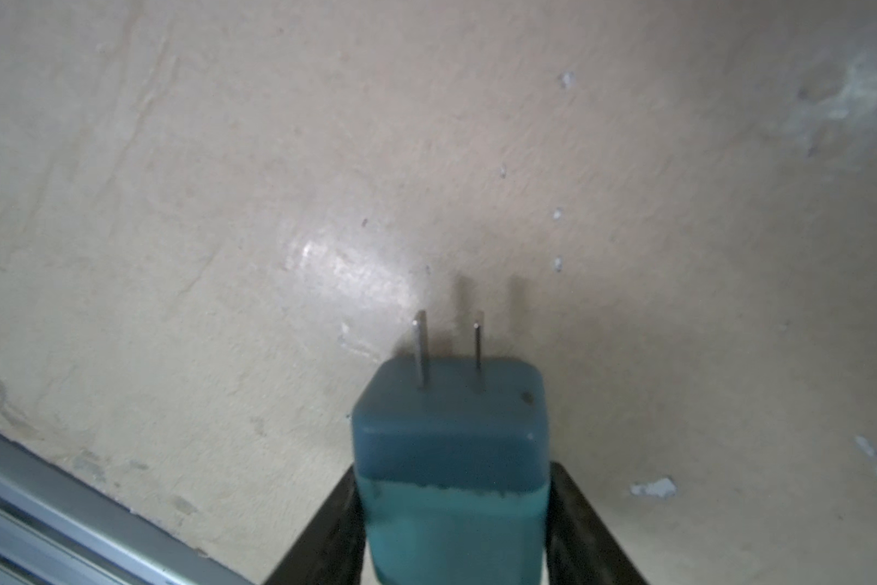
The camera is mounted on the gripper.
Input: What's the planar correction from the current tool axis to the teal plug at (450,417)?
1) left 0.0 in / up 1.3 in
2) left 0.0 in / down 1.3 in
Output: 1
